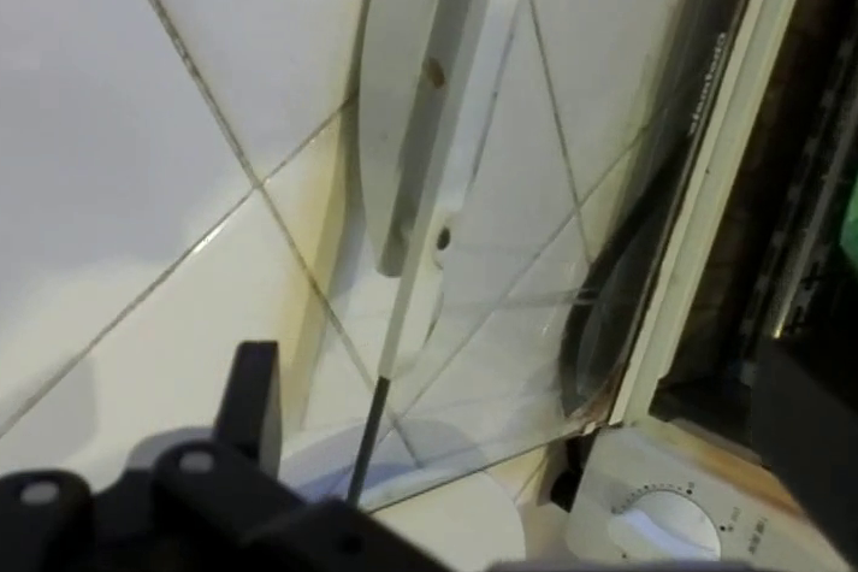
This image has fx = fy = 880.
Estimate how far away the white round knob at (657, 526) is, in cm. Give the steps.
Physical span ≈ 4.0 cm
Opposite edges: (607, 526), (715, 526)
Apparent span = 715 − 607 = 108 px
Distance from the camera = focal length × physical span / apparent span = 880 × 4.0 / 108 = 32.6 cm
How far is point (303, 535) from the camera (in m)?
0.093
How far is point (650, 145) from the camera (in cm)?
36.5
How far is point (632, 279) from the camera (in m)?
0.393
